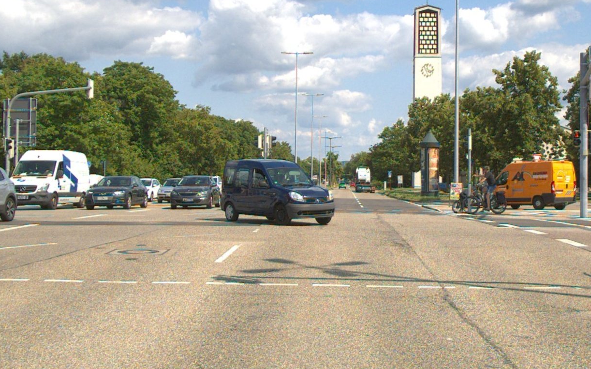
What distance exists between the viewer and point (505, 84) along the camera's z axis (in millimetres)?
53670

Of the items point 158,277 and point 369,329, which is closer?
point 369,329

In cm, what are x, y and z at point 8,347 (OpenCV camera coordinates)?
(-239, 129, 672)

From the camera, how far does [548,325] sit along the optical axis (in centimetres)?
780

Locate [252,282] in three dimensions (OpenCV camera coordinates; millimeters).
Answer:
(-565, 1232, 10374)

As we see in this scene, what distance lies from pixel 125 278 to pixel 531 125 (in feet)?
145

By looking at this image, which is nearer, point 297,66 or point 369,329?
point 369,329

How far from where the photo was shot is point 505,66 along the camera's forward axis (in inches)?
2092

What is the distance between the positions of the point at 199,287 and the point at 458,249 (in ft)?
21.0

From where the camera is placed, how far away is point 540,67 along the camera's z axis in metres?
54.3

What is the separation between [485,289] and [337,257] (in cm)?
391

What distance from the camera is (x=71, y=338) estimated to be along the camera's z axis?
276 inches

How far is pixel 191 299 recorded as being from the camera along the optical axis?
29.8ft

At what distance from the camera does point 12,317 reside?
7981 mm

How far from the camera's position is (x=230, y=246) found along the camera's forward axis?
1497cm

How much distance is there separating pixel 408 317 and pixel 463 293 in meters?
1.71

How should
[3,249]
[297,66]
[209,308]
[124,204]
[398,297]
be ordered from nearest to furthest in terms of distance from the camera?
[209,308] < [398,297] < [3,249] < [124,204] < [297,66]

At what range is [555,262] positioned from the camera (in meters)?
12.6

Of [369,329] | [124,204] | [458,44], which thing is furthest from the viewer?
[458,44]

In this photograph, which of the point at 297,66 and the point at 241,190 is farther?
the point at 297,66

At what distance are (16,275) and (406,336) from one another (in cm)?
618

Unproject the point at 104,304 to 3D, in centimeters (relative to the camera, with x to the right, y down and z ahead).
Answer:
(-209, 125, 873)

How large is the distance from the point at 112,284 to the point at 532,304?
5241 mm
